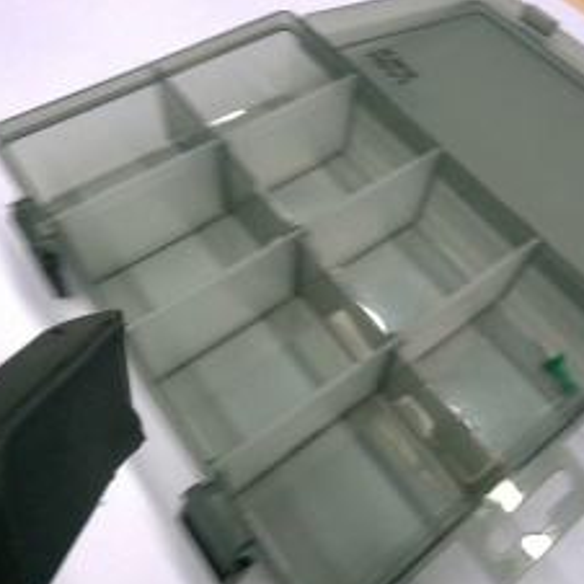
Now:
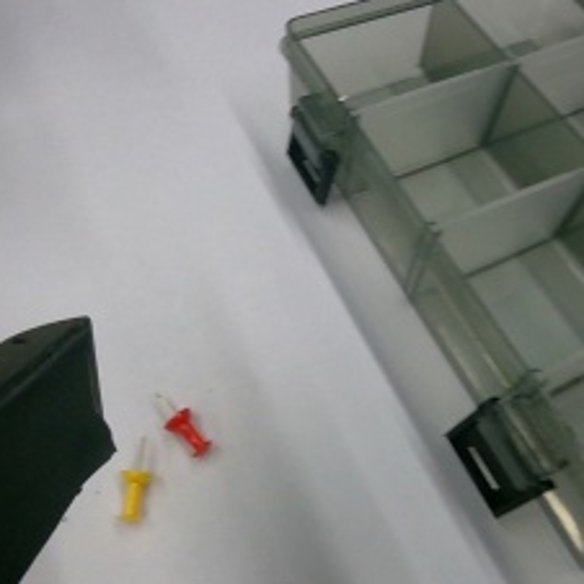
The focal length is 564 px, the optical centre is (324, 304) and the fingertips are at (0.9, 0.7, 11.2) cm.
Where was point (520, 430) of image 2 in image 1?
[216, 515]
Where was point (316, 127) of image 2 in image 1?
[32, 231]
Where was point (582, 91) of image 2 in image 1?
[321, 143]
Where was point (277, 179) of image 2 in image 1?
[22, 275]
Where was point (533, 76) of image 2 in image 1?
[241, 151]
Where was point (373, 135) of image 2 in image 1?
[76, 237]
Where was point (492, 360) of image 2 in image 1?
[189, 452]
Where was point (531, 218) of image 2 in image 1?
[259, 284]
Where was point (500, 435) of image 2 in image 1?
[206, 520]
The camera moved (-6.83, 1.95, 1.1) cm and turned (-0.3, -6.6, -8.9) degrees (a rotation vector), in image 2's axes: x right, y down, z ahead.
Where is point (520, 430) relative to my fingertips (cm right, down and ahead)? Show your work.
In image 1: (216, 515)
Lens distortion: small
With the camera's turn undone = (216, 515) rotated by (0.3, 6.6, 8.9) degrees = (252, 494)
Disparity in x = 252 − 520 = -268 px
Pixels from centre = 252 − 324 = -72 px
Depth = (focal length × move right − pixels from centre × move ahead) / disparity = (564 × (-6.83) − (-72) × 1.1) / (-268) = (-3852.12 − (-79.2)) / (-268) = -3772.92 / (-268) = 14.1 cm
Right of the camera = (x − centre x) × depth / focal length = (520 − 324) × 14.1 / 564 = 4.9 cm
Down from the camera = (y − centre y) × depth / focal length = (430 − 304) × 14.1 / 564 = 3.1 cm
Offset = (right, down, depth) − fingertips = (4.9, 3.1, 14.1) − (0.9, 0.7, 11.2) = (4.0, 2.4, 2.9) cm
If I closed now, would that point be between the fingertips? no
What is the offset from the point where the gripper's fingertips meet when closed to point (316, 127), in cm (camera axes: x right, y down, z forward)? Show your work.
In image 1: (32, 231)
Lens distortion: small
With the camera's turn undone = (32, 231) rotated by (0.3, 6.6, 8.9) degrees = (124, 194)
Disparity in x = 124 − 316 = -192 px
Pixels from centre = 124 − 324 = -200 px
Depth = (focal length × move right − pixels from centre × move ahead) / disparity = (564 × (-6.83) − (-200) × 1.1) / (-192) = (-3852.12 − (-220)) / (-192) = -3632.12 / (-192) = 18.9 cm
Right of the camera = (x − centre x) × depth / focal length = (316 − 324) × 18.9 / 564 = -0.3 cm
Down from the camera = (y − centre y) × depth / focal length = (127 − 304) × 18.9 / 564 = -5.9 cm
Offset = (right, down, depth) − fingertips = (-0.3, -5.9, 18.9) − (0.9, 0.7, 11.2) = (-1.2, -6.6, 7.7) cm
If I closed now, would that point be between the fingertips? no
